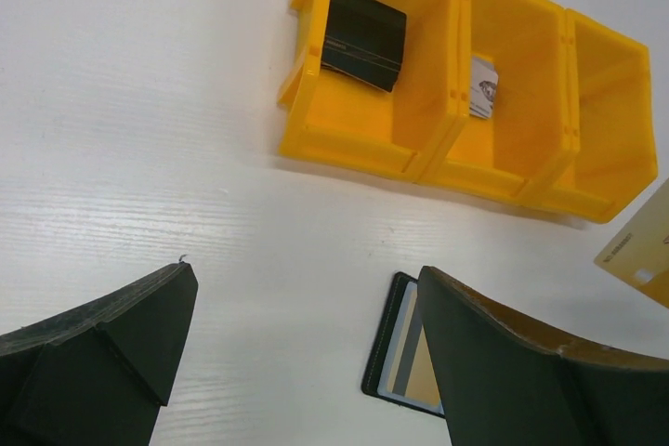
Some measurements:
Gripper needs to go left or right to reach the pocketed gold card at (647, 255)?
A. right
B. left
A
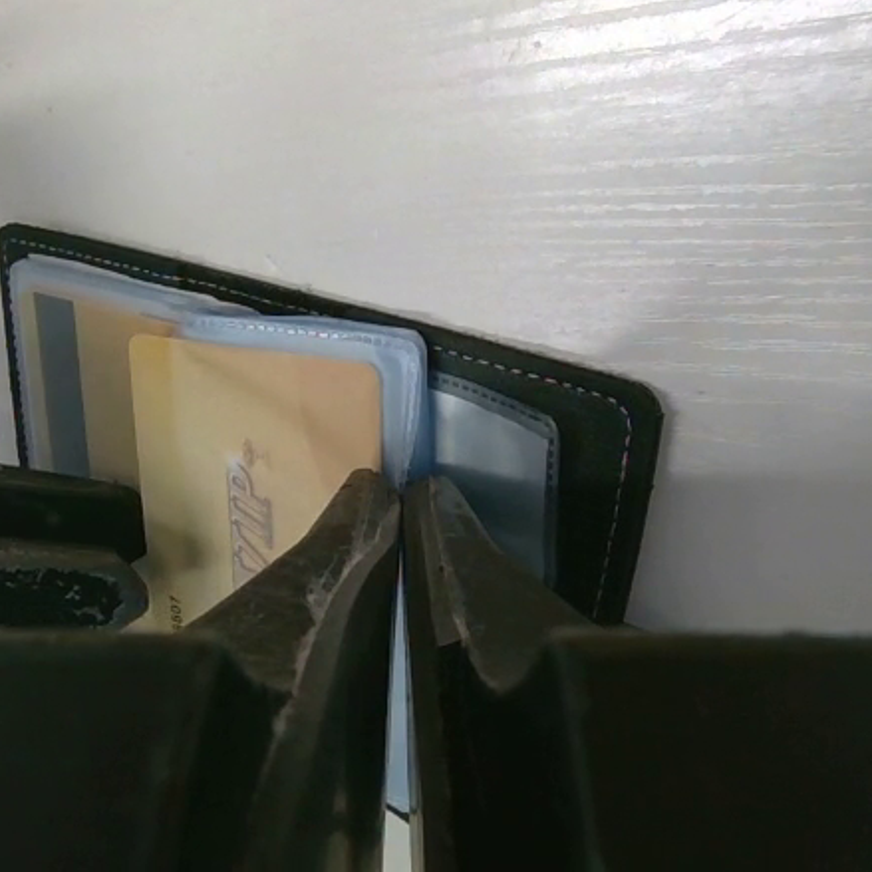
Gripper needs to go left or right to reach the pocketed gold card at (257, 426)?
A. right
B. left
B
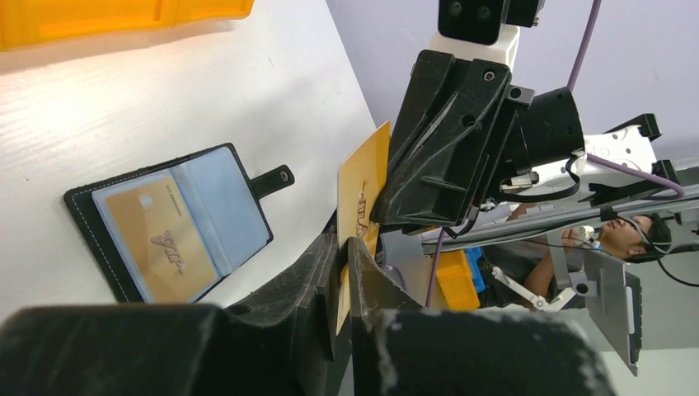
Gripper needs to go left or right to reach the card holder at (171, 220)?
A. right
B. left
B
